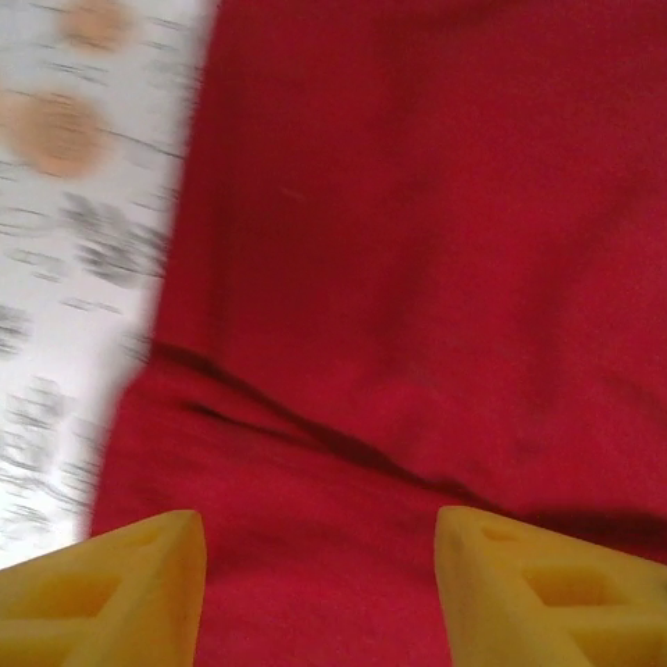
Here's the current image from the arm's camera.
(1) fingertips—the red cloth at (459, 281) distance? [m]
Solution: 0.128 m
